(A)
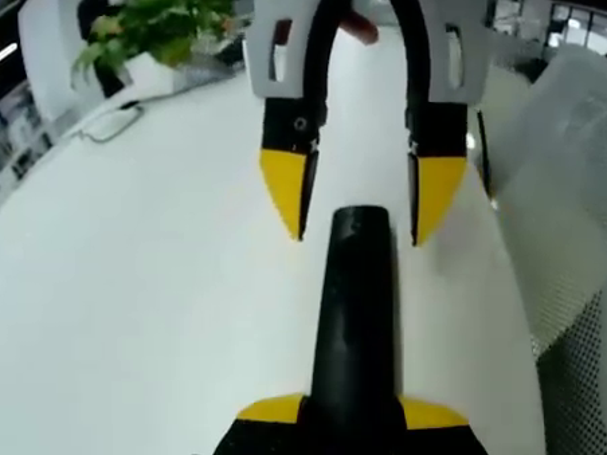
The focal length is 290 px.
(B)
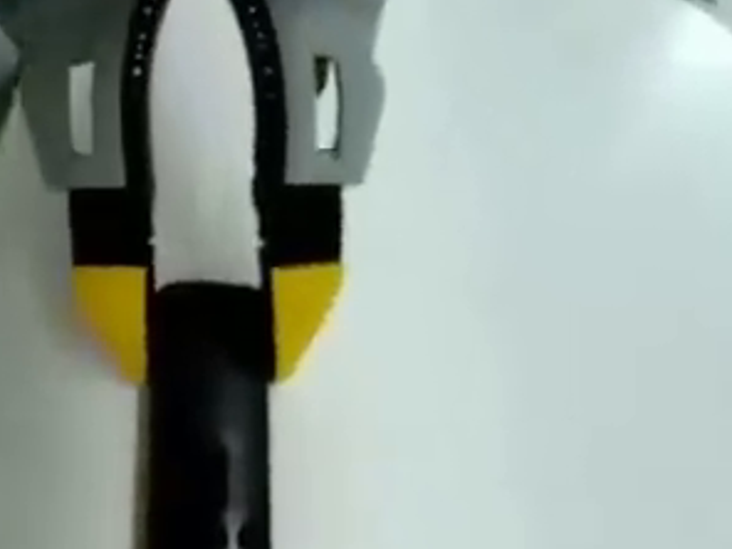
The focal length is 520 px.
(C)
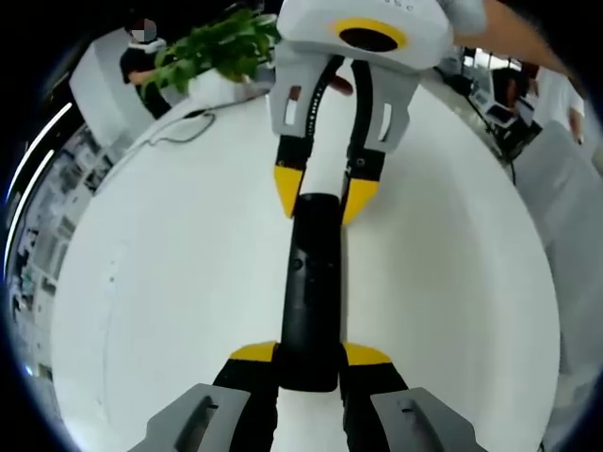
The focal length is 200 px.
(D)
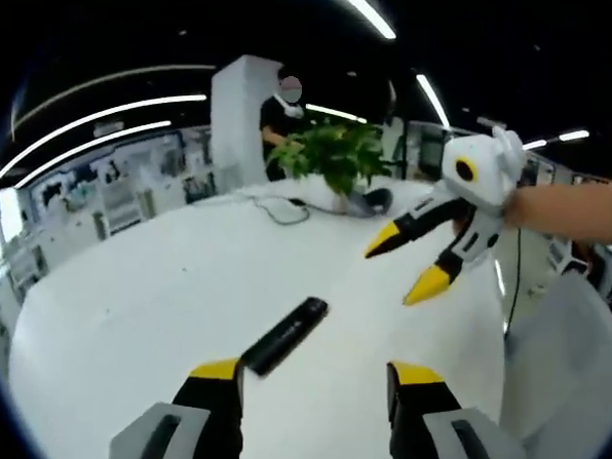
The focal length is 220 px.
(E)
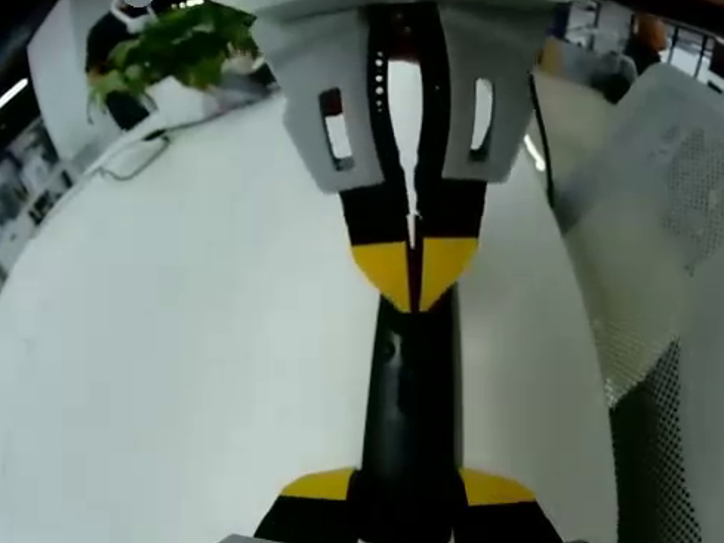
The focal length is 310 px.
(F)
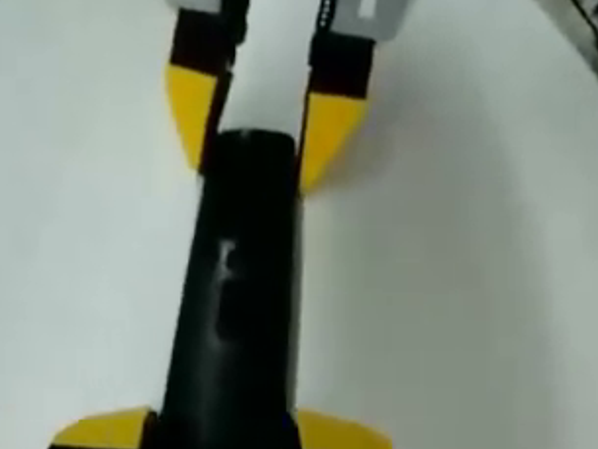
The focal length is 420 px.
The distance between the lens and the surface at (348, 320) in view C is thirteen centimetres.
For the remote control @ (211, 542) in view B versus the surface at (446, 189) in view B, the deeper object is the surface at (446, 189) in view B.
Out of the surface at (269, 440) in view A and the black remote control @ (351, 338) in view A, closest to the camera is the surface at (269, 440) in view A.
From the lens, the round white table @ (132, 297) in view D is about thirty-two centimetres away.
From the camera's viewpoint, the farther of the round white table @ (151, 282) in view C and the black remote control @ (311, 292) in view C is the round white table.
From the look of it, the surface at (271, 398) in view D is eighteen centimetres from the camera.
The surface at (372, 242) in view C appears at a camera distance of sixteen centimetres.
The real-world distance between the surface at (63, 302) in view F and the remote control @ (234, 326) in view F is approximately seven centimetres.
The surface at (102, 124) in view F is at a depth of twenty centimetres.
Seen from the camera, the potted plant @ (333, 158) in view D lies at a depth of sixty-two centimetres.
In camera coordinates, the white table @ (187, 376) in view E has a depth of sixteen centimetres.
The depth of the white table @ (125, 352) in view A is fifteen centimetres.
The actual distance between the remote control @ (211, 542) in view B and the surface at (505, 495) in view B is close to eleven centimetres.
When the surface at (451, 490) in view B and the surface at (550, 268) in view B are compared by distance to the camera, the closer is the surface at (451, 490) in view B.
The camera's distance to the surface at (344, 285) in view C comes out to fifteen centimetres.
